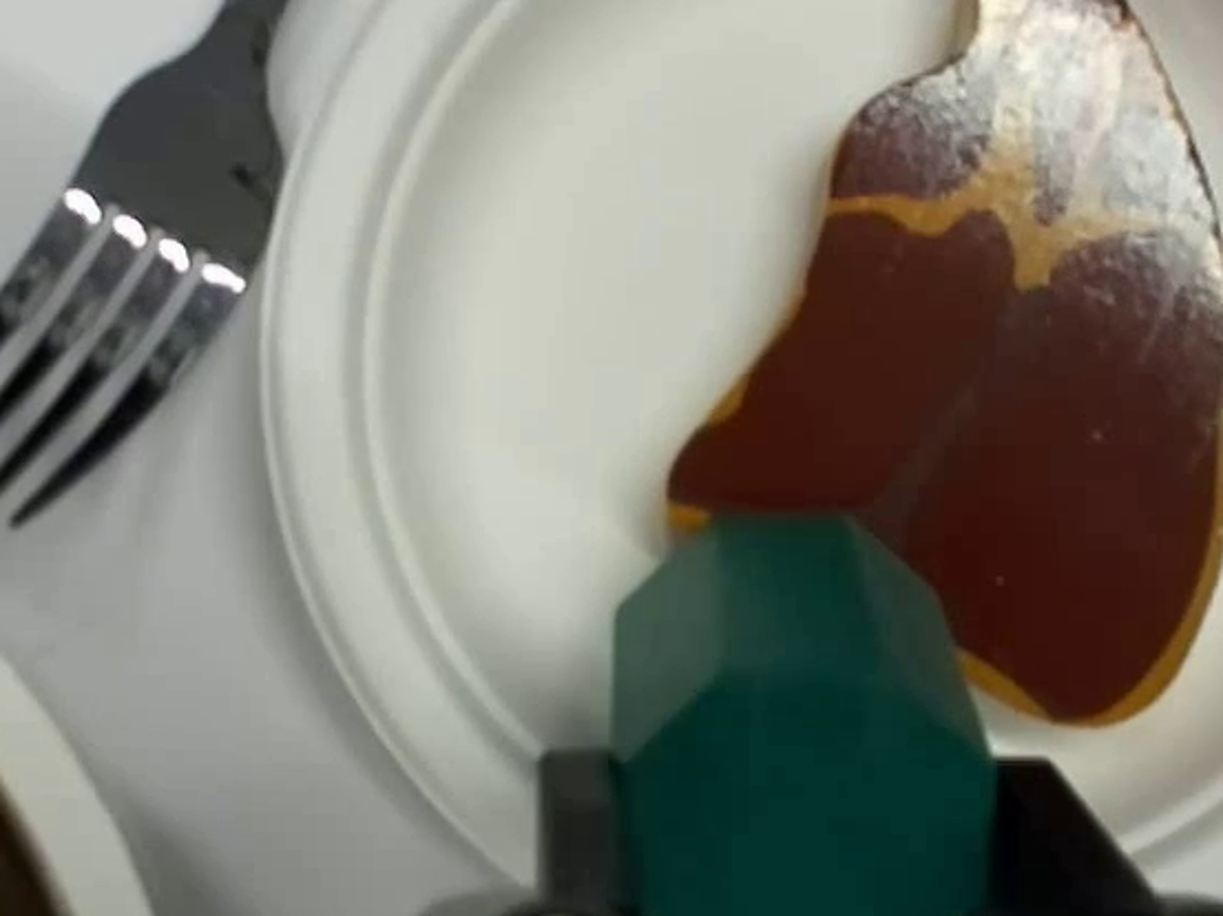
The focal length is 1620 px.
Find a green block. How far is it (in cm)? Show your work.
Pixel: (803, 755)
Edges: (613, 750), (987, 750)
Size in pixels = 987 - 613 = 374 px
True size ≈ 3.5 cm
Depth = focal length · true size / size in pixels = 1620 · 3.5 / 374 = 15.2 cm
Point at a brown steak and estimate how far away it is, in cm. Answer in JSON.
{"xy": [980, 401], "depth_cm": 19.0}
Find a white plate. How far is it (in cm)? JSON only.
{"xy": [635, 36], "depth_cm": 19.6}
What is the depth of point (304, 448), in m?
0.20
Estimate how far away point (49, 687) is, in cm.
20.9
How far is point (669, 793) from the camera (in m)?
0.15
